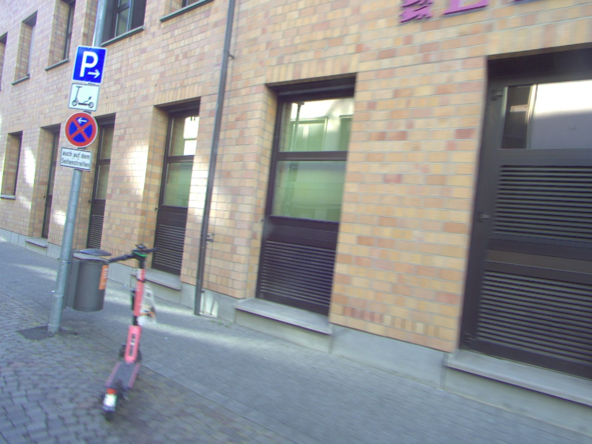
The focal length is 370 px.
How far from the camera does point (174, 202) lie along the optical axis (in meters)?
7.77

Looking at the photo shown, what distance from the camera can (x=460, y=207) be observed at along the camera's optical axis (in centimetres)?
397

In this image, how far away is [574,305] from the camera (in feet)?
12.0

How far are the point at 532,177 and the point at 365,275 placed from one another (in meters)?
2.12

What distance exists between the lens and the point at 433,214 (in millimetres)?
4102

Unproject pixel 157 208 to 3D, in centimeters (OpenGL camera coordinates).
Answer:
(-284, 26, -758)

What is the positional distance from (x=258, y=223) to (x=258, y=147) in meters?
1.10

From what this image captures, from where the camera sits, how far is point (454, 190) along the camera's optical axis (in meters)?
4.02

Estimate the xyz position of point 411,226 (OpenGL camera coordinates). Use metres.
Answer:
(1.35, -0.05, -4.22)

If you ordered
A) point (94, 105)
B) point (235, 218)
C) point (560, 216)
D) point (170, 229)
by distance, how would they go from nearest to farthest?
point (560, 216)
point (94, 105)
point (235, 218)
point (170, 229)

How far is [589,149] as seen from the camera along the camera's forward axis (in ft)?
12.1

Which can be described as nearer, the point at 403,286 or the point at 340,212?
the point at 403,286

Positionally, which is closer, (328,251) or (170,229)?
(328,251)

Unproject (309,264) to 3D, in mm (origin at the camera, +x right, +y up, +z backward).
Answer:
(195, -593, -5289)

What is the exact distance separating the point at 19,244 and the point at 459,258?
496 inches

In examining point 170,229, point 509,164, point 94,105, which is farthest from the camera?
point 170,229

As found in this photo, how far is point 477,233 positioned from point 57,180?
407 inches

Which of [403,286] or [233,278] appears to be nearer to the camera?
[403,286]

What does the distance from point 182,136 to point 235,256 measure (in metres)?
3.53

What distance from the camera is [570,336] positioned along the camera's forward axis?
144 inches

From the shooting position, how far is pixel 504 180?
4.10m

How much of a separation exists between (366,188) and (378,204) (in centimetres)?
25

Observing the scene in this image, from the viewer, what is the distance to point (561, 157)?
3.81m
